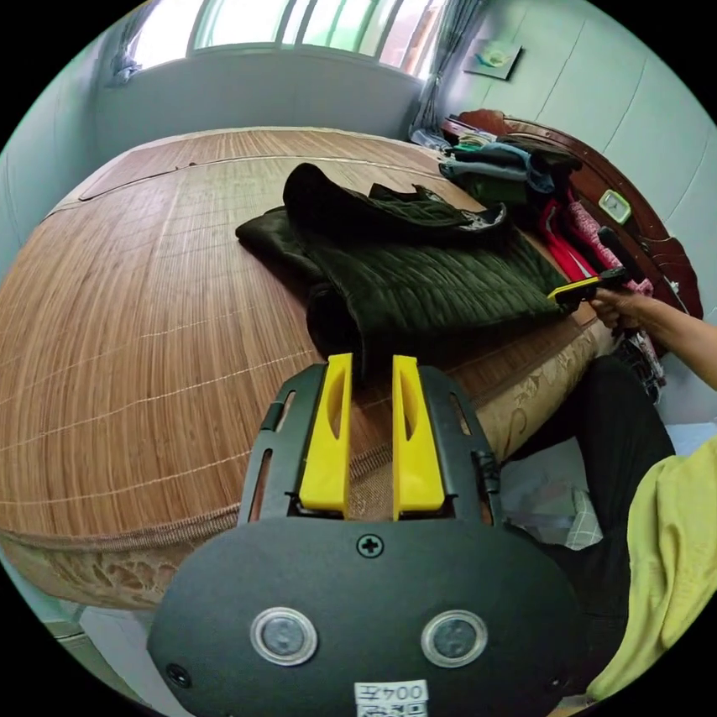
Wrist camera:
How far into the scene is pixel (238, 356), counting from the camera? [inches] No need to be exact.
8 inches
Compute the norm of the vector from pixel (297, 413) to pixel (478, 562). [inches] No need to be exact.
3 inches
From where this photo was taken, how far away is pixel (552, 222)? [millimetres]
742 millimetres
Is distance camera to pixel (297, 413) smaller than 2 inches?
nope
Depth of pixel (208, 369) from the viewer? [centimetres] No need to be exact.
19 centimetres
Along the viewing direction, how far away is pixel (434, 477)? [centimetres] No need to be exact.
7 centimetres
